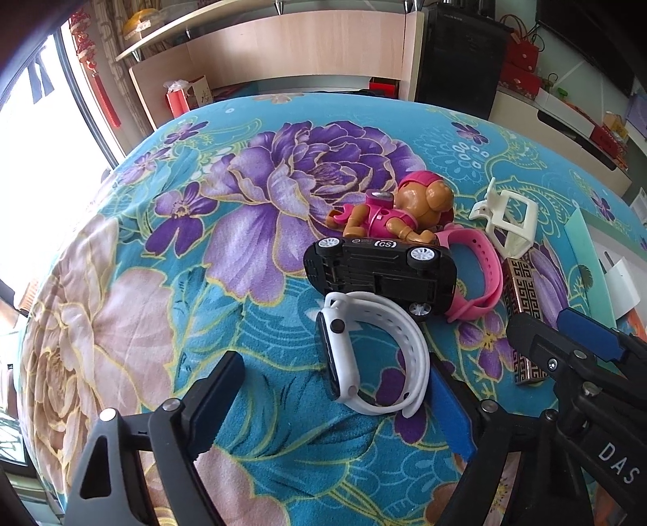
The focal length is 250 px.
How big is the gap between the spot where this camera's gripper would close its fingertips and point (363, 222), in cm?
7.3

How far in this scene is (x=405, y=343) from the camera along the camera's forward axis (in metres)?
0.113

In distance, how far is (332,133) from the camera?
8.50 inches

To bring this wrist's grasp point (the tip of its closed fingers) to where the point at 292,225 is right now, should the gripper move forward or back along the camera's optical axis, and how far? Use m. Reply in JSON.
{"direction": "forward", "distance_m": 0.029}

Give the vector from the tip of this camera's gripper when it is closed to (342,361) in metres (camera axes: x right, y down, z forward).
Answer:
(0.005, -0.007, -0.042)

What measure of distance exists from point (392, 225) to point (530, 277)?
101mm

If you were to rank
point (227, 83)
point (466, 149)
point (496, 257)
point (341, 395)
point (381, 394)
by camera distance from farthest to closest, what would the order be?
1. point (227, 83)
2. point (466, 149)
3. point (496, 257)
4. point (381, 394)
5. point (341, 395)

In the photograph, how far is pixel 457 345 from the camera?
0.118 metres

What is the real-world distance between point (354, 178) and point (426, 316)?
12.3 centimetres

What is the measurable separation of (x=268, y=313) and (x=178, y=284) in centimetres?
6.9

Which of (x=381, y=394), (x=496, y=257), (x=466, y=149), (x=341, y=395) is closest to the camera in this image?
(x=341, y=395)

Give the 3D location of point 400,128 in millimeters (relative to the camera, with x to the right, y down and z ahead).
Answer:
(76, -165, 217)

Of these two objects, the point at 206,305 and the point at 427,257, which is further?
the point at 206,305

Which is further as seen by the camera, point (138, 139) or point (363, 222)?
point (138, 139)

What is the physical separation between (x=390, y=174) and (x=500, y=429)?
0.187 m

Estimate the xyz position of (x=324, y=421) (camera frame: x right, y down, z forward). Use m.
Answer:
(-0.002, 0.062, 0.102)

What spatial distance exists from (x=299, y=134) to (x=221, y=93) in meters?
1.336

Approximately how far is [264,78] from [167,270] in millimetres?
1452

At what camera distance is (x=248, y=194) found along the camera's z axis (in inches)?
6.89

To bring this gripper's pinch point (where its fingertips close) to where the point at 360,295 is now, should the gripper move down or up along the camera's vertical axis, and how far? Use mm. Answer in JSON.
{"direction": "up", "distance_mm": 30}

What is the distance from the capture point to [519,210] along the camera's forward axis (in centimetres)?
16.8

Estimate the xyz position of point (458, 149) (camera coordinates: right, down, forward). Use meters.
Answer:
(0.132, -0.138, 0.199)

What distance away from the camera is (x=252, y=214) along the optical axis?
16.6cm

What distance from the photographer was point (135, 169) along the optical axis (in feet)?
0.712

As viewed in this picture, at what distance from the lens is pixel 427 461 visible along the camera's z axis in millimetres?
89

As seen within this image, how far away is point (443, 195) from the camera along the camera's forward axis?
0.123 metres

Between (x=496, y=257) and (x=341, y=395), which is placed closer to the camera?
(x=341, y=395)
